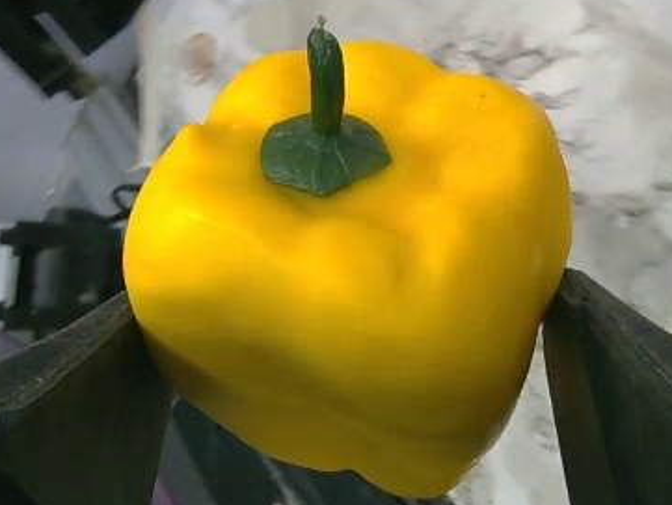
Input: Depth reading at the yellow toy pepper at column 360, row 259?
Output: Approx. 10 centimeters
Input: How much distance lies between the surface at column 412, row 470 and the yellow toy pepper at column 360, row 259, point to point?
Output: Approx. 4 centimeters
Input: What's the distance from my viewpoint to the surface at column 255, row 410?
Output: Approx. 12 centimeters
